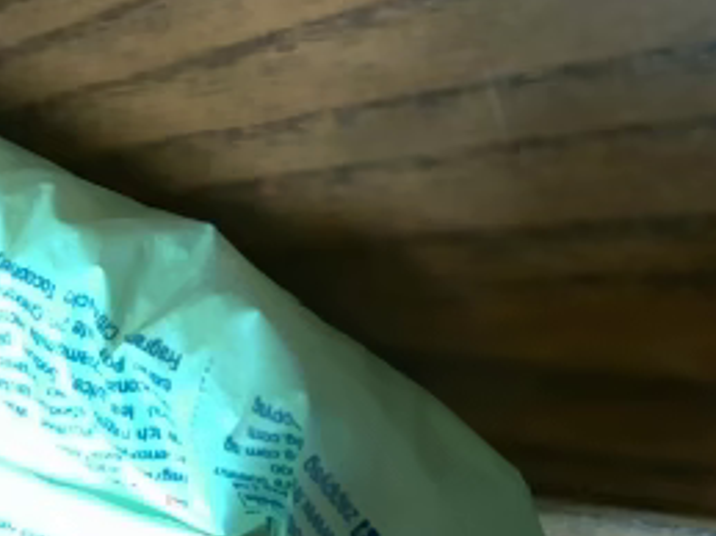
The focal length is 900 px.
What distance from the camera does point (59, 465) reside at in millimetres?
91

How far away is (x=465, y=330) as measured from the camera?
0.09 meters

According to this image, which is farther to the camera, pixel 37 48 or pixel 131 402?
pixel 37 48

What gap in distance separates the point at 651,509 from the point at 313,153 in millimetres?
49

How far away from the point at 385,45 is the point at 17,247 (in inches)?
1.56

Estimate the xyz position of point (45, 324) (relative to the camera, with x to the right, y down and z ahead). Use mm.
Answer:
(-30, 5, 84)

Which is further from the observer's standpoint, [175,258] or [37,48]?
[37,48]

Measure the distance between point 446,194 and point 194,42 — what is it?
1.23 inches

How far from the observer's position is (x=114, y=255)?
0.273 ft

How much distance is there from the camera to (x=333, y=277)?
0.10 meters

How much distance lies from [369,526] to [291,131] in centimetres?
4.1

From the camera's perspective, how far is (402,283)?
0.09m

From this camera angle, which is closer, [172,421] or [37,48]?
[172,421]

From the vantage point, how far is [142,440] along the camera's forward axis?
0.275ft

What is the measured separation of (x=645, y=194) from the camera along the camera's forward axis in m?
0.08

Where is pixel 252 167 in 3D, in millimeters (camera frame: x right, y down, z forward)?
(-11, -11, 96)

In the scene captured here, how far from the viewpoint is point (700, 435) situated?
8.4cm

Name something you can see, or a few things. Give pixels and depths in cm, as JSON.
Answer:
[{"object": "green packet", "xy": [67, 385], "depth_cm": 8.5}]
